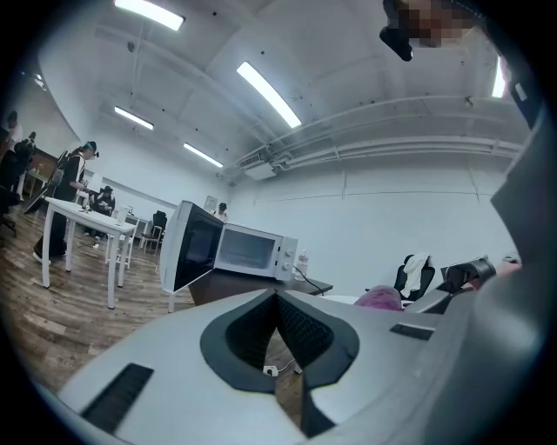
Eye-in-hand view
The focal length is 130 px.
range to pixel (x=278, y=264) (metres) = 0.69
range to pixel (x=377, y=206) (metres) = 1.89
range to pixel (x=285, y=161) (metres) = 2.83
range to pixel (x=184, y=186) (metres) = 3.75
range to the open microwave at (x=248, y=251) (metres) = 0.68
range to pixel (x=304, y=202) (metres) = 2.83
